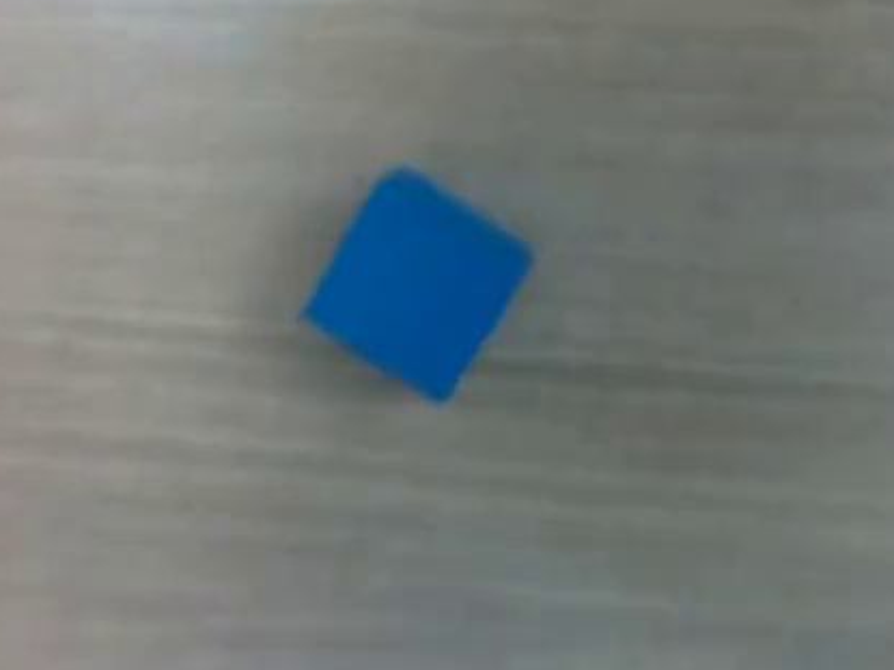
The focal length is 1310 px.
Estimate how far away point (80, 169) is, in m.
0.22
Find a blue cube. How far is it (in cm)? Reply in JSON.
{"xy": [423, 276], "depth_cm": 19.4}
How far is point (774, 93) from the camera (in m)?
0.21
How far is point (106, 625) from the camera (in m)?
0.24
